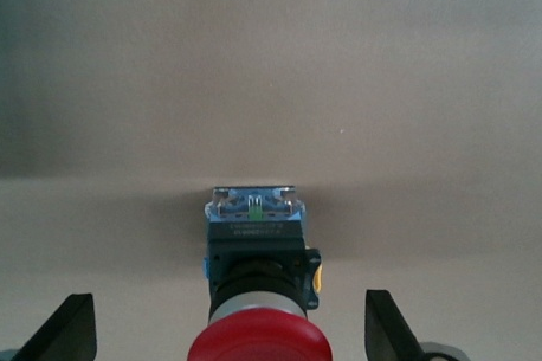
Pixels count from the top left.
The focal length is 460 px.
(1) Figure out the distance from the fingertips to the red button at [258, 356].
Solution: Roughly 0.040 metres.
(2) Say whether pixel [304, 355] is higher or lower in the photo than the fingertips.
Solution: Lower.
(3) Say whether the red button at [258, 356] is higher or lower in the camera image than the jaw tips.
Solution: Lower.
